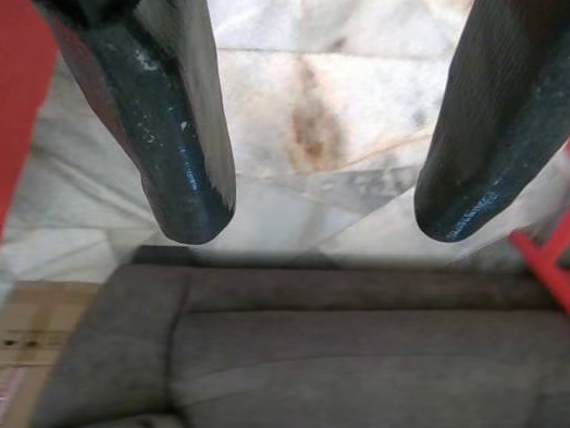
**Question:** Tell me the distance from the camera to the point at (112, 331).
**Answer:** Roughly 86.1 centimetres

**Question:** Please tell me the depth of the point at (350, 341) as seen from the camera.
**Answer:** Roughly 83.7 centimetres

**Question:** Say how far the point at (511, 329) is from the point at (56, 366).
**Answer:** Roughly 91.4 centimetres

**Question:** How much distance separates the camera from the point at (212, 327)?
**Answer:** Roughly 85.4 centimetres

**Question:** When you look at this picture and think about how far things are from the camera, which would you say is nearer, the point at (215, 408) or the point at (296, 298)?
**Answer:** The point at (215, 408)

